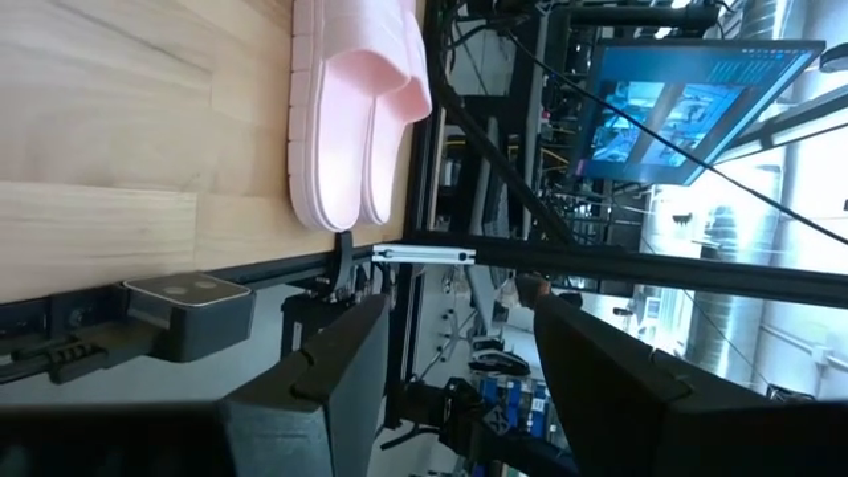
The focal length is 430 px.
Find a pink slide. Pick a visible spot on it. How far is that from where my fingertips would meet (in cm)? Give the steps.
Where the fingertips would meet: pixel (467, 317), depth ≈ 11.0 cm
Pink slide: pixel (402, 106), depth ≈ 42.7 cm
Ahead = object depth − fingertip depth = 42.7 − 11.0 = 31.7 cm
Right of the fingertips ≈ -3.5 cm
Down from the fingertips ≈ -15.5 cm
Total distance = √(ahead² + right² + down²) = √(31.7² + (-3.5)² + (-15.5)²) = 35.5 cm
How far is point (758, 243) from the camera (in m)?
3.493
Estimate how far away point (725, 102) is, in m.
1.000
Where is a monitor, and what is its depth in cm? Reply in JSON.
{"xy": [696, 86], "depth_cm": 97.4}
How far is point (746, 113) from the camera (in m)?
1.019
